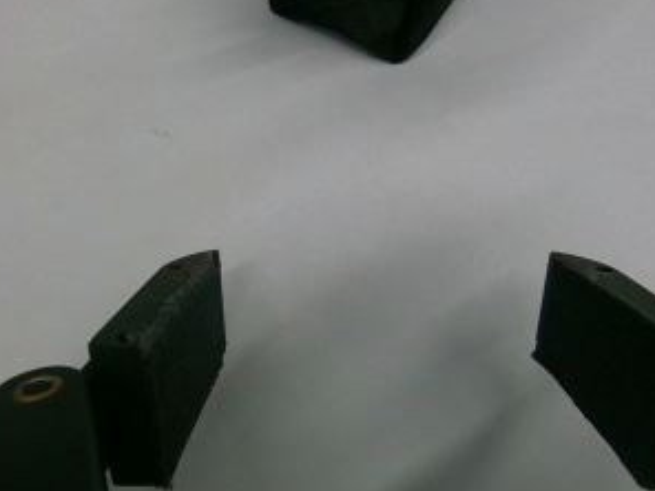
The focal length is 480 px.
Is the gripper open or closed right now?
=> The gripper is open, with a wide gap between its fingers.
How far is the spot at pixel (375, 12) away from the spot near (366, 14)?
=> Approximately 0.004 m.
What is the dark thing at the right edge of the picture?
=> A gripper finger
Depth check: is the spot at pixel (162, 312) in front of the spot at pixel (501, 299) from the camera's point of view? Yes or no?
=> yes
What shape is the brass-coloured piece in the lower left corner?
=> A round ring
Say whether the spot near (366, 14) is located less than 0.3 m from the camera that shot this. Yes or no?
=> yes
